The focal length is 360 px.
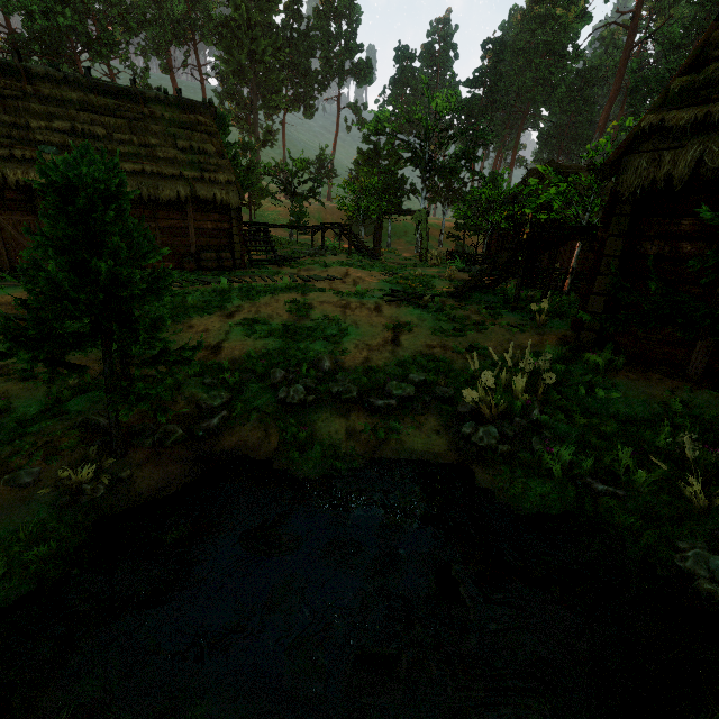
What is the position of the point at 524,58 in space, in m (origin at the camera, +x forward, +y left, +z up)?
(52.81, -24.18, 44.15)

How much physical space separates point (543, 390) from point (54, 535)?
24.1 ft

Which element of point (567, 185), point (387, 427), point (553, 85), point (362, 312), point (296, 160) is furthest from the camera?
point (553, 85)

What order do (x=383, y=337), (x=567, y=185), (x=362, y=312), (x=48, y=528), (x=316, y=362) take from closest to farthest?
1. (x=48, y=528)
2. (x=316, y=362)
3. (x=383, y=337)
4. (x=362, y=312)
5. (x=567, y=185)

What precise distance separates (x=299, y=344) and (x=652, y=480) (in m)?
6.77

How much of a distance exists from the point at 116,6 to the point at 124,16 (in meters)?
0.89

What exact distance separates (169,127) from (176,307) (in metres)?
11.8

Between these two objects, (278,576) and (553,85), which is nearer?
(278,576)

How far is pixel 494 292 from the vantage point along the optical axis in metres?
12.2

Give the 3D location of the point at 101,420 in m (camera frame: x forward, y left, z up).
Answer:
(5.30, 3.80, -0.90)

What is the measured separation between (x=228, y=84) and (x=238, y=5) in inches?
309

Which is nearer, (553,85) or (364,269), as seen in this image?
(364,269)

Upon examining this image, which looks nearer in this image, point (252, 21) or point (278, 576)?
point (278, 576)

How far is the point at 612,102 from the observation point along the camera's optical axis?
4738 cm

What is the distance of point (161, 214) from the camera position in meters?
15.6

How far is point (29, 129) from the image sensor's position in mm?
13484

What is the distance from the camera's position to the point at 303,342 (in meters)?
8.66

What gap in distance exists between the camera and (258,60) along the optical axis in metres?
44.6

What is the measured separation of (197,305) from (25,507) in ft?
23.8

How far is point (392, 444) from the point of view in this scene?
593 cm

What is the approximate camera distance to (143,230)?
5594mm

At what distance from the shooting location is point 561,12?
44406 millimetres

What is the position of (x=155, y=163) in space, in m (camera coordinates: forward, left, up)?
(15.38, 8.72, 8.39)
